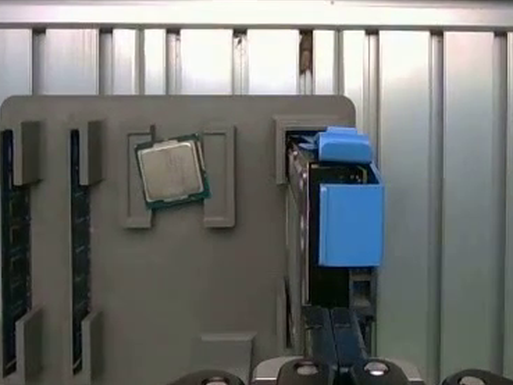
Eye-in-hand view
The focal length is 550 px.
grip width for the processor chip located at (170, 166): 4 cm
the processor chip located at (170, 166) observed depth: 31 cm
